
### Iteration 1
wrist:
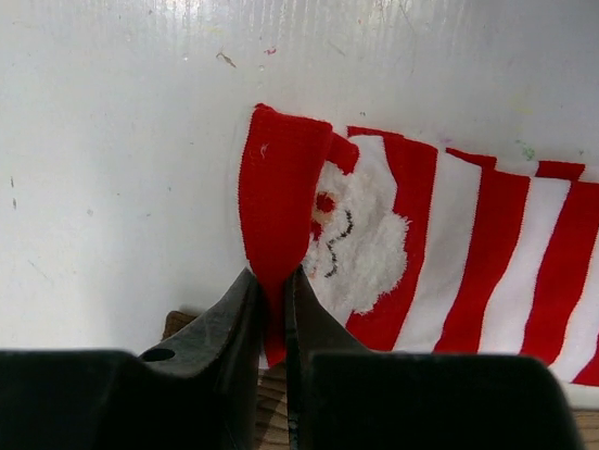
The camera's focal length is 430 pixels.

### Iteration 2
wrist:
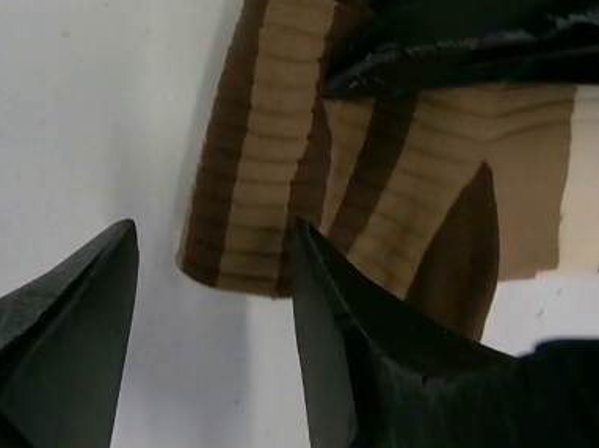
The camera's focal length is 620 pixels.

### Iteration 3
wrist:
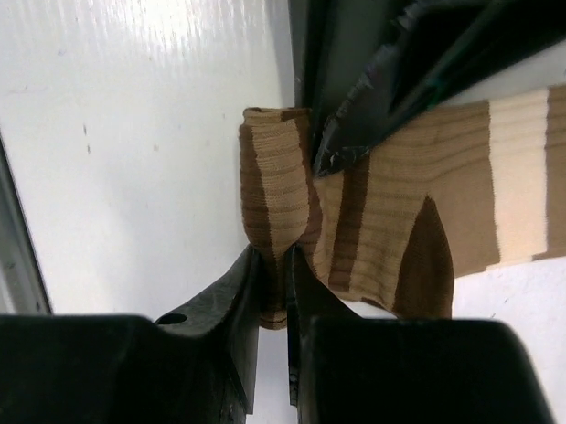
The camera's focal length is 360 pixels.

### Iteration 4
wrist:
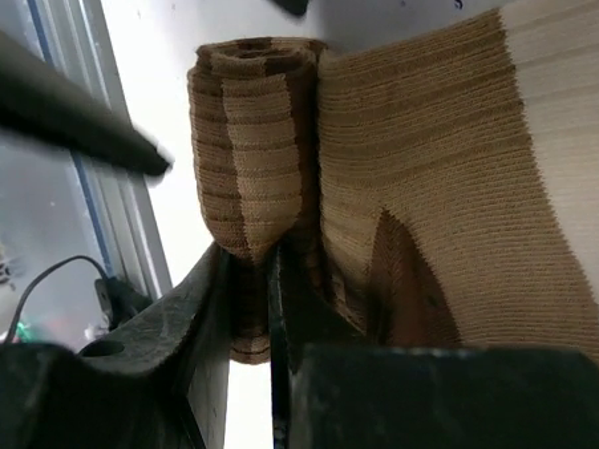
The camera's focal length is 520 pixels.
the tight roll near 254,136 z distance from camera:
0.117 m
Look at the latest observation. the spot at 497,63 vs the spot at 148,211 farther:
the spot at 148,211
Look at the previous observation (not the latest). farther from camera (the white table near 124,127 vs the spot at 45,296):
the spot at 45,296
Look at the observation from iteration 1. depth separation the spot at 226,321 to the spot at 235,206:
0.061 m
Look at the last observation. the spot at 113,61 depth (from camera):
0.226 m
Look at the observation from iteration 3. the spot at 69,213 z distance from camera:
0.156 m
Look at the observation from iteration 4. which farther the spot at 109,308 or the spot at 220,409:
the spot at 109,308
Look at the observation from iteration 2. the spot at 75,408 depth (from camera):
0.095 m
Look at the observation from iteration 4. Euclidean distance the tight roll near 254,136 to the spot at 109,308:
0.246 m
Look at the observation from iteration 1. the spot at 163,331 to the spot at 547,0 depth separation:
0.033 m
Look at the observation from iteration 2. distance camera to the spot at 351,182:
0.186 m
